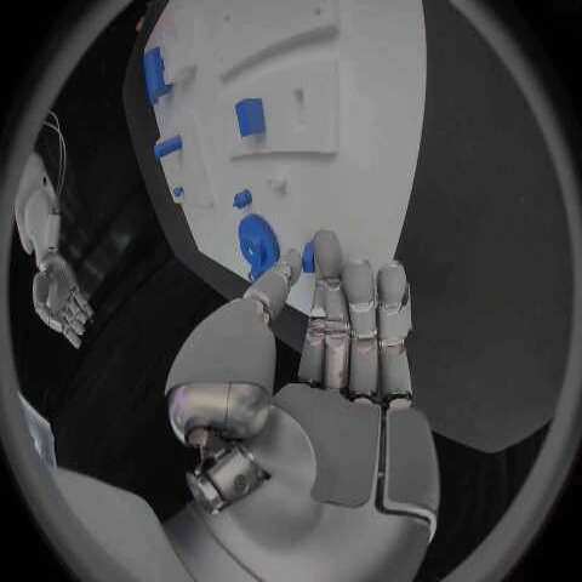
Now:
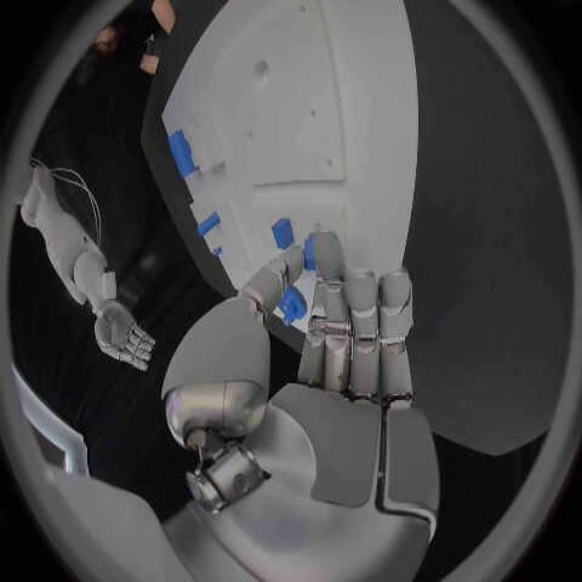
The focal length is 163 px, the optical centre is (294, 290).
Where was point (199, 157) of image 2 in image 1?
[170, 63]
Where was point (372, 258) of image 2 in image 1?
[376, 137]
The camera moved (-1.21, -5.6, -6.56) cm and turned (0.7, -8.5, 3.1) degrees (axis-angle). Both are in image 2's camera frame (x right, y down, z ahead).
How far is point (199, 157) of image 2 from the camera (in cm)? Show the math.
Same point in image 1: (170, 63)
Lens distortion: too large to triangulate
Estimated depth ≈ 16.7 cm
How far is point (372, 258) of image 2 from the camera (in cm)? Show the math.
Same point in image 1: (376, 137)
Lens distortion: too large to triangulate
Estimated depth ≈ 13.5 cm
